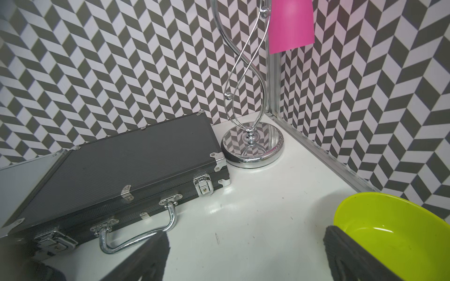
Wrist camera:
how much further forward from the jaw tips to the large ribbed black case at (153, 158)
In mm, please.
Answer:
approx. 203 mm
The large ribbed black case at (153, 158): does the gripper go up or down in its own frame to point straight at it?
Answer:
down
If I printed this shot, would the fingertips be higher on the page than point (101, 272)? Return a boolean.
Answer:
true
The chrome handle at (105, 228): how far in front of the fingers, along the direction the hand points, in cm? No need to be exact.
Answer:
approx. 11 cm
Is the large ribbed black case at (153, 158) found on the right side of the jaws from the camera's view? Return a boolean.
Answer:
false
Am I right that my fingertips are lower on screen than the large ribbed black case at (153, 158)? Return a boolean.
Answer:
true
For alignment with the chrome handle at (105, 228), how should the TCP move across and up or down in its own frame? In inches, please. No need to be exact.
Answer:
8 in to the left, then 6 in down
